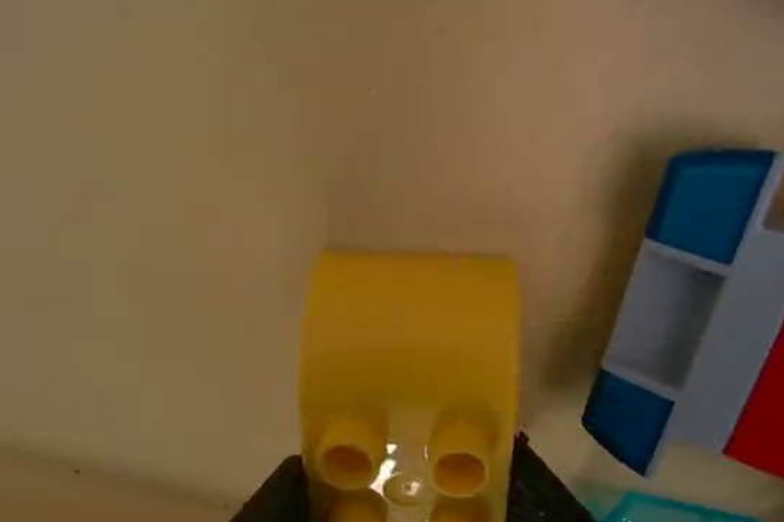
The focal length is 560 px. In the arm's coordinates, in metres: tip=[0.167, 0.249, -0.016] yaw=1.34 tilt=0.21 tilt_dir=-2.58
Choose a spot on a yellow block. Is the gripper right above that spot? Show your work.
Yellow block: pixel (409, 330)
Going straight down, the gripper lands at: (407, 479)
Gap right in the image ≈ 0.001 m
Gap up in the image ≈ 0.029 m
Image right, in the arm's axes = (cos(yaw), sin(yaw)) = (cos(1.34), sin(1.34)) = (0.229, 0.973)
Image up, in the arm's axes = (-sin(yaw), cos(yaw)) = (-0.973, 0.229)
Move = gap right * image right + gap up * image up = 0.001 * (0.229, 0.973) + 0.029 * (-0.973, 0.229) = (-0.028, 0.008) m
New position = tip + move = (0.167, 0.249) + (-0.028, 0.008) = (0.139, 0.257) m
Length of the move = sqrt((-0.028)^2 + 0.008^2) = 0.029 m
Lined up (within 0.02 m)? 0.029 >= 0.02, so no
